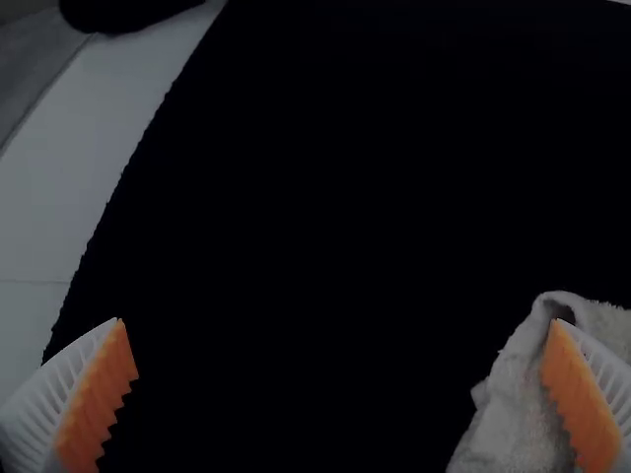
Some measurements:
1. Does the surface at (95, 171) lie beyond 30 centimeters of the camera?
yes
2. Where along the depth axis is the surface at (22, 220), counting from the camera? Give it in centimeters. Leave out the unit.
40.7
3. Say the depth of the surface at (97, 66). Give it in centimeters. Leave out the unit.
60.0
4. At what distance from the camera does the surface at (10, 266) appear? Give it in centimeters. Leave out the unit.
36.9
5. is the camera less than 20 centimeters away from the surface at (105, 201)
no
